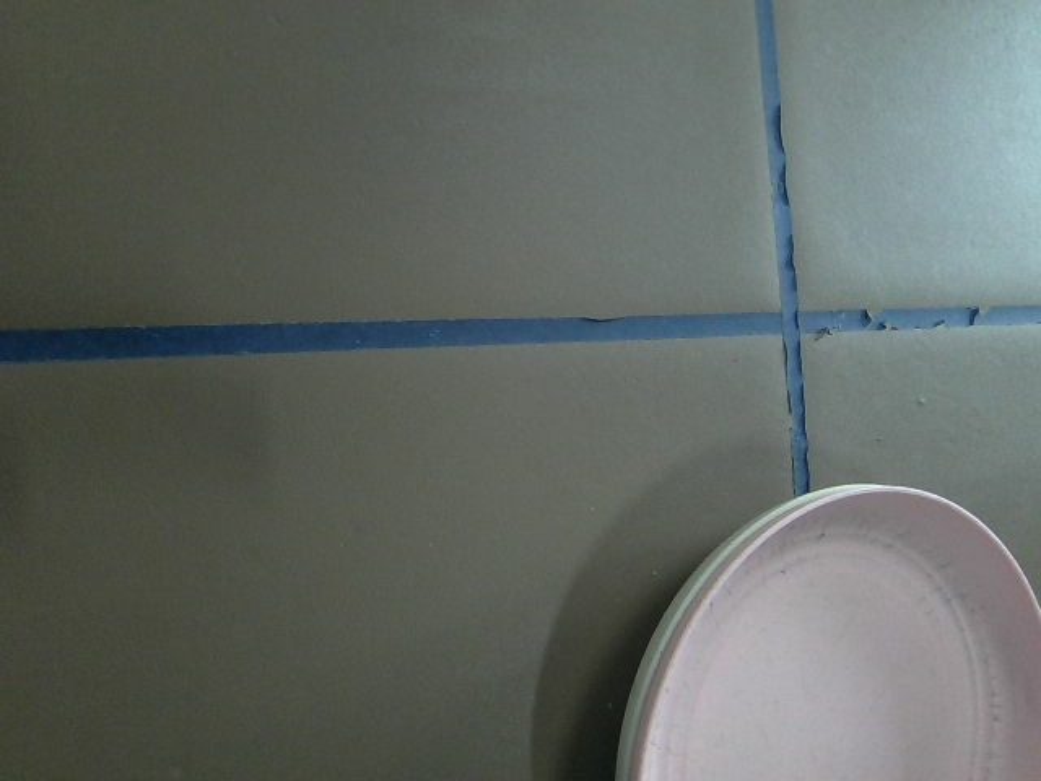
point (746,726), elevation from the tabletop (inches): 0.6
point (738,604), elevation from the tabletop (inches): 0.6
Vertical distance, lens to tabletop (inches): 10.5
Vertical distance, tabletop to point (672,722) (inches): 0.7
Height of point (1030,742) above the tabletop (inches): 1.2
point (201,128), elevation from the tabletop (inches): 0.0
